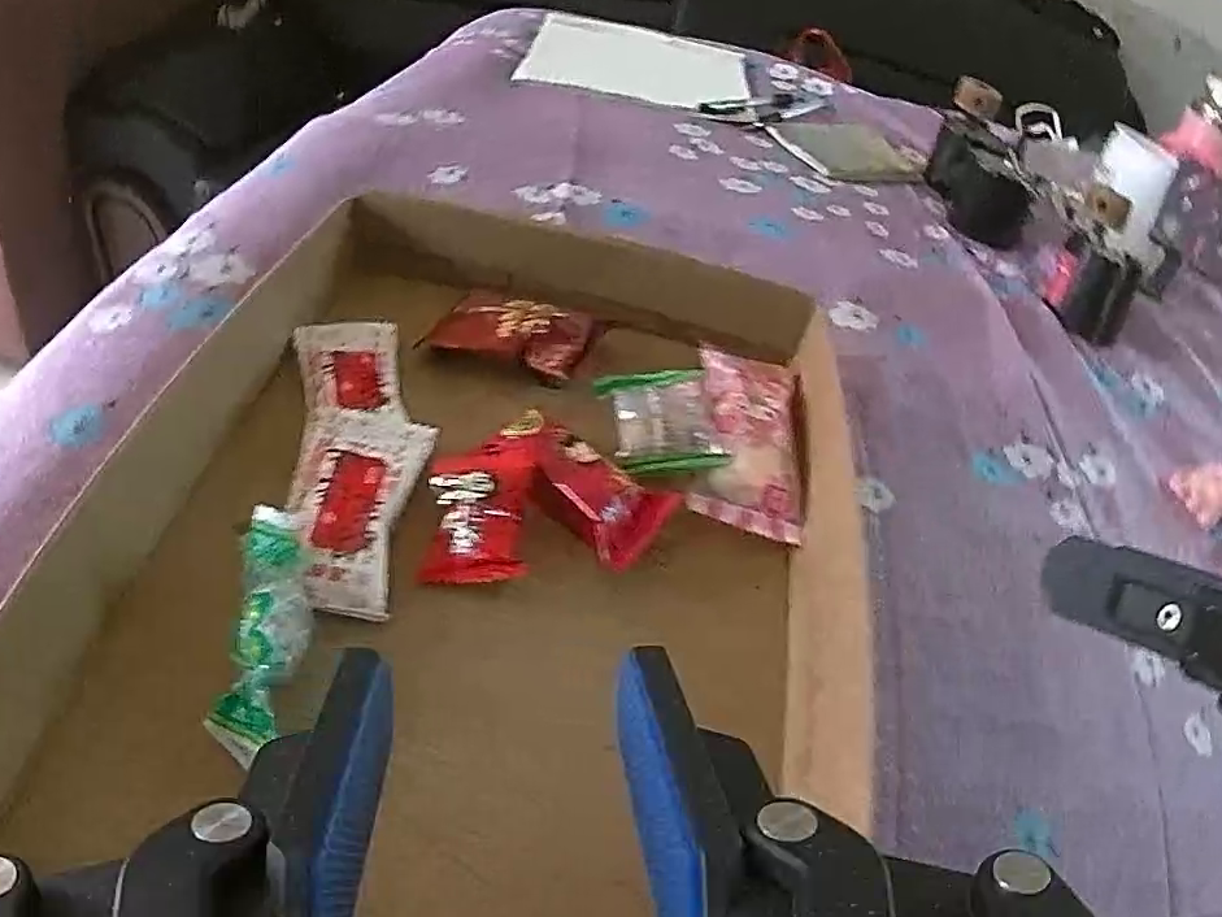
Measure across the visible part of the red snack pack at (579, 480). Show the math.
Real size ≈ 5.8 cm
Edge pixels: (509, 425), (654, 539)
Size in the image = √((654 - 509)² + (539 - 425)²) = 184 px
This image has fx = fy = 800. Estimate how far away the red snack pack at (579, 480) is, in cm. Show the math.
Distance = focal length × real size / size in the image = 800 × 5.8 / 184 = 25.2 cm
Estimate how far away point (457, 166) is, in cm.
42.4
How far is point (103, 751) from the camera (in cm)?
18.0
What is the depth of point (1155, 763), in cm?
20.1
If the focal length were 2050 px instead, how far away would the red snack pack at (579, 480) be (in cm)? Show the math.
Distance = focal length × real size / size in the image = 2050 × 5.8 / 184 = 64.6 cm
